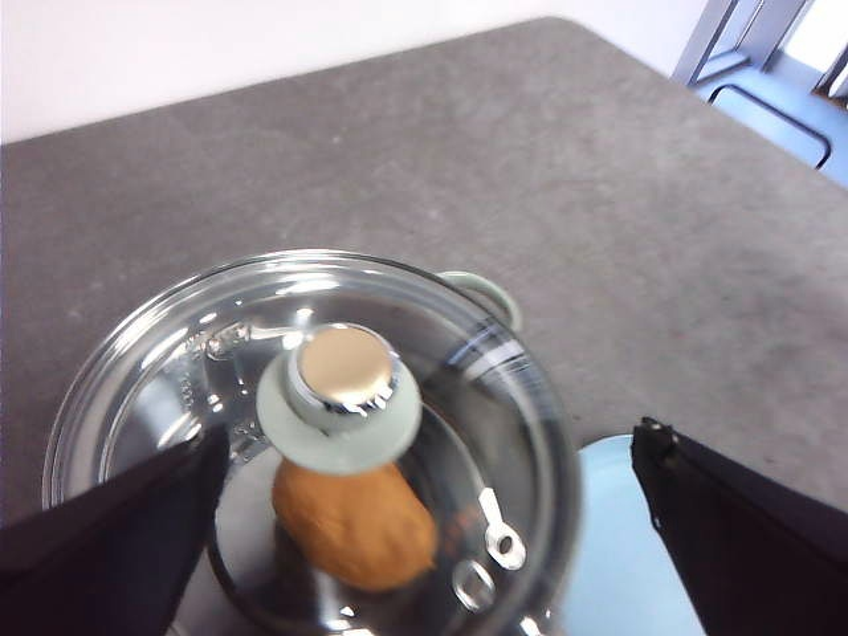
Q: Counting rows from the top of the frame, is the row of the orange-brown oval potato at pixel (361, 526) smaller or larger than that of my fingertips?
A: larger
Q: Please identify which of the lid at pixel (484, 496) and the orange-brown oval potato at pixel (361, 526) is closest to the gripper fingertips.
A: orange-brown oval potato
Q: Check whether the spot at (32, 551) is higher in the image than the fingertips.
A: no
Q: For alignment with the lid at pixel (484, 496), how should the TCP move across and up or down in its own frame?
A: right: 28 mm and down: 140 mm
